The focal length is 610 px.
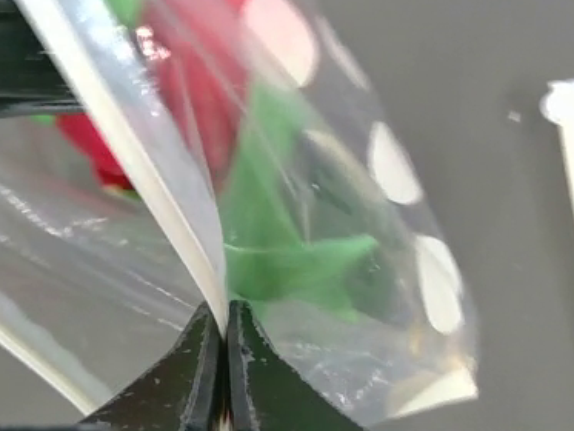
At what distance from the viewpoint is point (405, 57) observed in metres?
0.341

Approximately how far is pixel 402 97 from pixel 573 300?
13.9 cm

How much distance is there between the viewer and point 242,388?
0.090 m

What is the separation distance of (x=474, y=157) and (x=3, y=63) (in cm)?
26.1

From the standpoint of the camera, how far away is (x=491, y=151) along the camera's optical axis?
33.4 cm

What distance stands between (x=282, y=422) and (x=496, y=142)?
0.948ft

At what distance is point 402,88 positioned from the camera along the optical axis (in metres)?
0.337

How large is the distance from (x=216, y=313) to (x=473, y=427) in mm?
225

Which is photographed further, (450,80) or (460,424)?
(450,80)

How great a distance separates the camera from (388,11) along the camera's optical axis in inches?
13.58

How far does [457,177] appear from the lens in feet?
1.083

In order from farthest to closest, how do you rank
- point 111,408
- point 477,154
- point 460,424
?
point 477,154 > point 460,424 > point 111,408

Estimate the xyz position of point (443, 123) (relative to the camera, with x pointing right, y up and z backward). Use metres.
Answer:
(0.084, 0.049, -0.335)

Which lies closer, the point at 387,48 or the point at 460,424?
the point at 460,424

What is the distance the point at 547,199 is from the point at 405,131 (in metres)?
0.083

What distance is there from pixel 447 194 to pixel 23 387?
0.243 m

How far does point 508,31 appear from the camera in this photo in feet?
1.137

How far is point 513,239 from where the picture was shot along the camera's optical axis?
326 millimetres

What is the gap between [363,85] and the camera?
335 millimetres

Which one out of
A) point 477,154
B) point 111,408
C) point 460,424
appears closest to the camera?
point 111,408

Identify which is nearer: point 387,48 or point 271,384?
point 271,384

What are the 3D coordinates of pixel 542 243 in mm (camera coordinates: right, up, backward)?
(133, -15, -326)

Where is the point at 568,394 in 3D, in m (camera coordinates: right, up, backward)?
(0.142, -0.091, -0.312)
